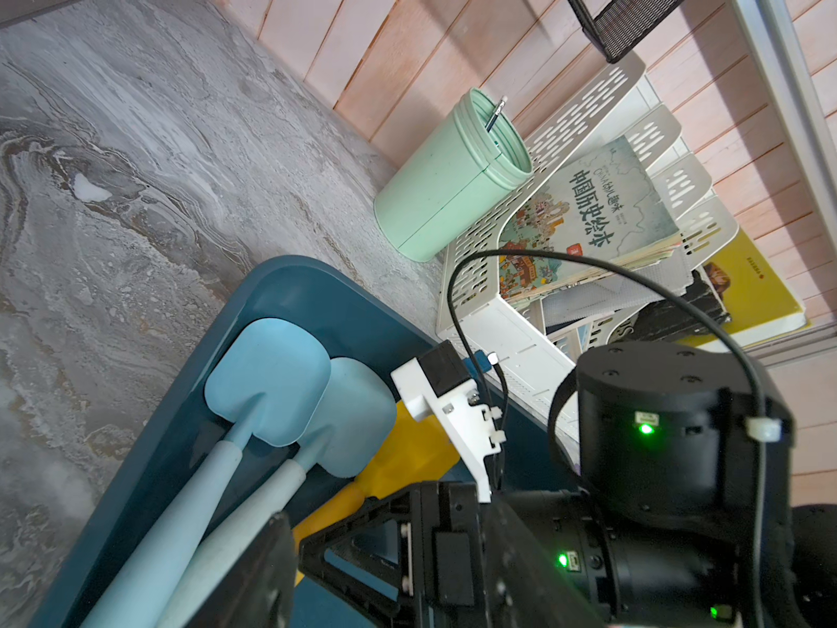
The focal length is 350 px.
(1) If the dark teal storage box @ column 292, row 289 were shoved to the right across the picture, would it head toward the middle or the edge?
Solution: the middle
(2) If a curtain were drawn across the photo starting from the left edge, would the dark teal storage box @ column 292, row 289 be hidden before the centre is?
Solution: yes
